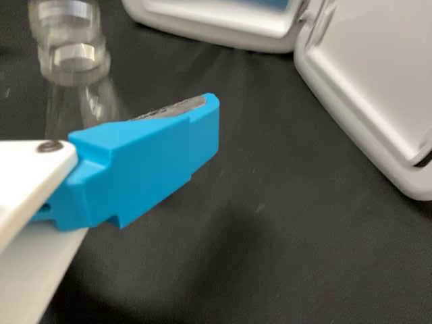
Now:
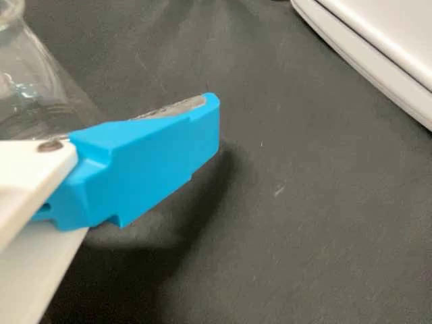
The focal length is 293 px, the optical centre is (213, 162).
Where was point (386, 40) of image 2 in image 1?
[359, 104]
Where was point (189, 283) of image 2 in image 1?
[184, 262]
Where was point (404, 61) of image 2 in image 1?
[370, 121]
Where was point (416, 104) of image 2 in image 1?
[378, 155]
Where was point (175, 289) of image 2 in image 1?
[173, 265]
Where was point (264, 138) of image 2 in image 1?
[255, 167]
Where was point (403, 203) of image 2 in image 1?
[354, 229]
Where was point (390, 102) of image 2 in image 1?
[360, 152]
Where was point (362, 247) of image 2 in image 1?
[316, 255]
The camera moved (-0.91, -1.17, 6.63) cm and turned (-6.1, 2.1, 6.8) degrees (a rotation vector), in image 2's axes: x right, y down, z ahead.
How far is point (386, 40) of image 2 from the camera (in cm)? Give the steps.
In image 1: (359, 104)
Lens distortion: small
Without the rotation = (359, 104) rotated by (6.1, -2.1, -6.8) degrees = (340, 55)
Parallax in x = 340 − 386 = -46 px
Pixels from centre = 340 − 213 = 127 px
Depth = (focal length × move right − pixels from centre × move ahead) / parallax = (293 × (-0.91) − 127 × 6.63) / (-46) = (-266.63 − 842.01) / (-46) = -1108.64 / (-46) = 24.1 cm
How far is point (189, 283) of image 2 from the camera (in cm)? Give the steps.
In image 1: (184, 262)
Lens distortion: small
Without the rotation = (184, 262) rotated by (6.1, -2.1, -6.8) degrees = (184, 232)
Parallax in y = 232 − 283 = -51 px
Pixels from centre = 232 − 162 = 70 px
Depth = (focal length × move down − pixels from centre × move ahead) / parallax = (293 × (-1.17) − 70 × 6.63) / (-51) = (-342.81 − 464.1) / (-51) = -806.91 / (-51) = 15.8 cm
